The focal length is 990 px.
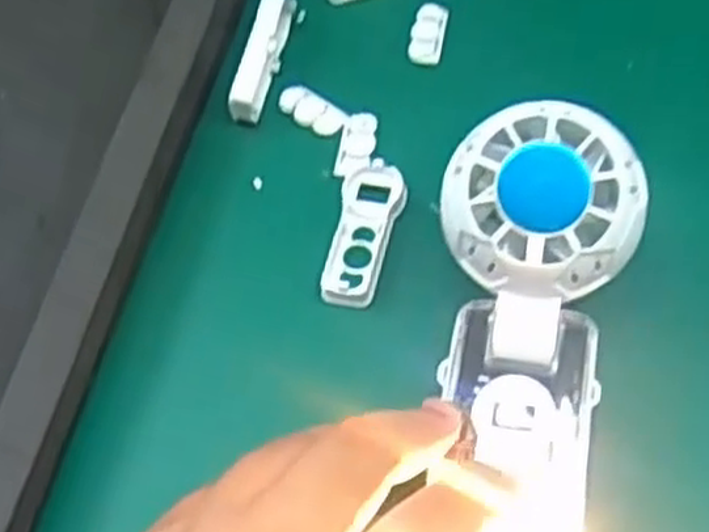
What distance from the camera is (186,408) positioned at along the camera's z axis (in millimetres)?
345

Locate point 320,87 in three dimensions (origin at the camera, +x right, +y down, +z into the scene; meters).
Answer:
(-0.014, -0.072, 0.402)

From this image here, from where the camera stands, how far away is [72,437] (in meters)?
0.34

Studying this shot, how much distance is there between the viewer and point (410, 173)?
0.37 metres

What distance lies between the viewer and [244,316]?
14.13 inches

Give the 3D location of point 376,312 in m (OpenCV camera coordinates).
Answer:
(0.008, 0.017, 0.353)

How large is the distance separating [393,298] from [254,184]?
2.96 inches

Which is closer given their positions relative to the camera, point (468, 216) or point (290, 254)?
point (468, 216)

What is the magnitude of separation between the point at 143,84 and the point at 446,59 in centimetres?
12.0

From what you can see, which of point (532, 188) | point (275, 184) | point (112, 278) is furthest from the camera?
point (275, 184)

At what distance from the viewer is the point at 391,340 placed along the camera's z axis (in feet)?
1.14

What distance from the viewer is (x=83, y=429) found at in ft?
1.13

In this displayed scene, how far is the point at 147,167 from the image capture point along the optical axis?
36.3 centimetres

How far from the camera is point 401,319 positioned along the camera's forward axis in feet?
1.15

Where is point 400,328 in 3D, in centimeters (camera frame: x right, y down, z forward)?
(1.6, 2.2, 34.9)

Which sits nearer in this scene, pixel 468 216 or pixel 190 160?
pixel 468 216

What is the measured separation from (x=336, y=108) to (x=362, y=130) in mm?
15

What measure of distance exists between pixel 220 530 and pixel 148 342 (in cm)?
13.0

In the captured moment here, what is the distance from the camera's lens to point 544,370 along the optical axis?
306 mm

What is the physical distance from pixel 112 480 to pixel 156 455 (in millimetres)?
17

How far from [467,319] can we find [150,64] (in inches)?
6.52

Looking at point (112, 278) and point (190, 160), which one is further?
point (190, 160)

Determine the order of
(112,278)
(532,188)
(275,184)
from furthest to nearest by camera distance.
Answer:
(275,184) → (112,278) → (532,188)
